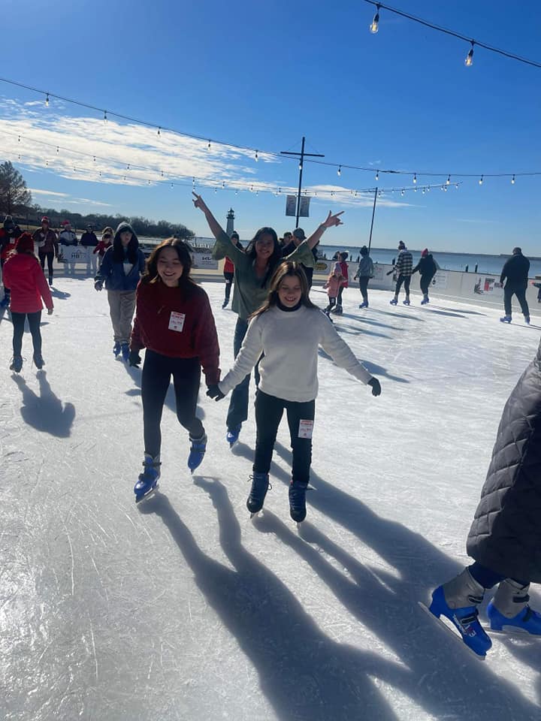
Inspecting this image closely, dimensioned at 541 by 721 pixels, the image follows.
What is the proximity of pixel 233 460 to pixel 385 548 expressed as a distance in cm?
126

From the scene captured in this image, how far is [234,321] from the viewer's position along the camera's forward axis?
8734 millimetres

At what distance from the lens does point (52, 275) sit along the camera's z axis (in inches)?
531

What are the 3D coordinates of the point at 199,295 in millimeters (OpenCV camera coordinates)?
(-395, -362, 2646)

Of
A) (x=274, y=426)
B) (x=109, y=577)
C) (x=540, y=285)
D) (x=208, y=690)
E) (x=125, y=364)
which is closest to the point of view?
(x=208, y=690)

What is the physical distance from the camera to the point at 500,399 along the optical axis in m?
5.19

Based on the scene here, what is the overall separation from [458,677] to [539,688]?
0.27 meters

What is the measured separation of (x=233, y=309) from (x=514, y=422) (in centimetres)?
242

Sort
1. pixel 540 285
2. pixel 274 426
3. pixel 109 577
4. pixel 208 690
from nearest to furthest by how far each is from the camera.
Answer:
pixel 208 690 → pixel 109 577 → pixel 274 426 → pixel 540 285

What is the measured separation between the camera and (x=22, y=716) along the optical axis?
1438 millimetres

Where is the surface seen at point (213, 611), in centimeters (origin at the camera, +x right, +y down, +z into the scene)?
(-23, 101, 191)

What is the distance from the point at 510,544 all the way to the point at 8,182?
56884mm

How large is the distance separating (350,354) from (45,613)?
1.78 metres

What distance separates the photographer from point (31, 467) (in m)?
2.98

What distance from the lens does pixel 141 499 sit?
105 inches

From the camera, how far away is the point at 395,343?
8031 millimetres

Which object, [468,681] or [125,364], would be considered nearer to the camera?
[468,681]

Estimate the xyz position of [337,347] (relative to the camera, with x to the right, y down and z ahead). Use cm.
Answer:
(36, -7, 252)

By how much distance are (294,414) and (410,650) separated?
114 cm

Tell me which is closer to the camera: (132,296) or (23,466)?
(23,466)

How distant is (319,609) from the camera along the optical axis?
77.0 inches

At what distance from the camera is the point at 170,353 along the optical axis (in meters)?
2.64

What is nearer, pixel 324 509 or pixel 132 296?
pixel 324 509
